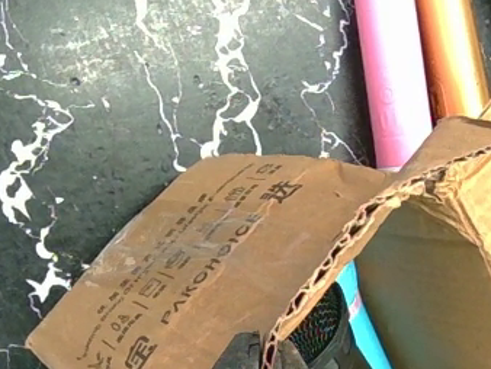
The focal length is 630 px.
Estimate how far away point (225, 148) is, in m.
0.356
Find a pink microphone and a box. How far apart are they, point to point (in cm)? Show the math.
Pink microphone: pixel (385, 6), depth ~ 34.2 cm
Box: pixel (483, 237), depth ~ 22.7 cm
Gap across the image ~ 13.4 cm
Depth gap = 34.2 - 22.7 = 11.5 cm
Total distance = sqrt(gap across the image**2 + depth gap**2) = sqrt(13.4**2 + 11.5**2) = 17.7 cm
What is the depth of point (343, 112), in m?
0.374
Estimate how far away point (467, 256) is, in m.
0.240
